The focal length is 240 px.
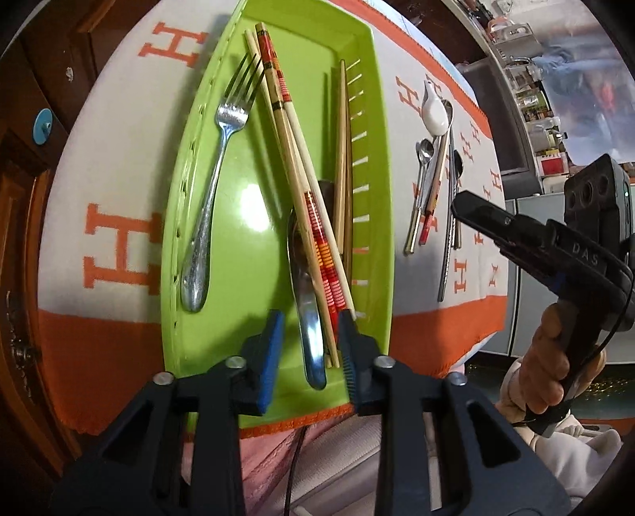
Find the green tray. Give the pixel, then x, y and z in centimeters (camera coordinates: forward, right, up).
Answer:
[222, 318], at (12.8, -5.0, -3.9)

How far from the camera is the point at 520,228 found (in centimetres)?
11.0

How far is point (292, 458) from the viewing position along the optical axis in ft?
0.556

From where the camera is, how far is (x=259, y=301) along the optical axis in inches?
5.52

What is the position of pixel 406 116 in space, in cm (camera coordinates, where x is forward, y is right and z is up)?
(23.7, 11.0, 15.3)

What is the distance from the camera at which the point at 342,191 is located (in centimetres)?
15.4

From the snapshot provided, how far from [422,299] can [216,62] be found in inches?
10.14

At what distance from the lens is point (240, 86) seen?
0.132m

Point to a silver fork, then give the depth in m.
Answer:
[210,199], 0.123 m

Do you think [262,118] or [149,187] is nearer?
[149,187]

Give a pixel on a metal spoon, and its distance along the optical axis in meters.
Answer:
(308, 318), 0.134 meters

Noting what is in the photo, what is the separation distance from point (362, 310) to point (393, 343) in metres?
0.083

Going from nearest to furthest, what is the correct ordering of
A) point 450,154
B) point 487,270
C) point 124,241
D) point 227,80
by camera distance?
point 124,241
point 227,80
point 450,154
point 487,270

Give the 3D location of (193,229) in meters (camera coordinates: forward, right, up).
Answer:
(0.120, -0.064, 0.011)

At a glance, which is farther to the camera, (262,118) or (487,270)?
(487,270)

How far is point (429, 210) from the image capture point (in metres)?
0.233

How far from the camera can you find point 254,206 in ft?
0.462

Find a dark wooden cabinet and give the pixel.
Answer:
(24, 191)

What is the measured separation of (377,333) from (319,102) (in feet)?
0.572

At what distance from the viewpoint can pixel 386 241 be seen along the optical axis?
0.452ft

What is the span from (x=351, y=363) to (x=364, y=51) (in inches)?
9.05
